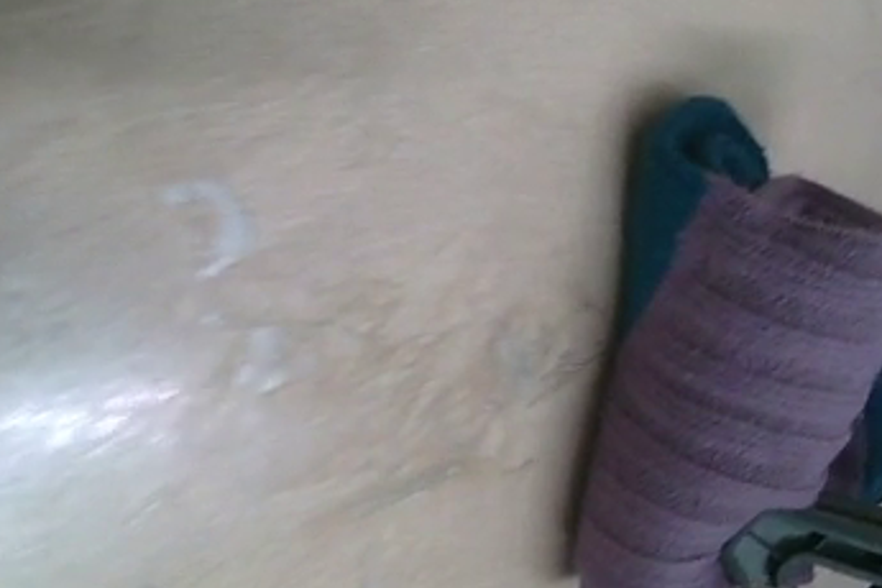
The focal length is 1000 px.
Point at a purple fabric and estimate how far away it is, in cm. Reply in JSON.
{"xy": [747, 369], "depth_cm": 17.4}
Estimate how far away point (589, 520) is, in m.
0.201
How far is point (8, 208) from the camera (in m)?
0.106
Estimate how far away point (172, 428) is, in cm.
13.1
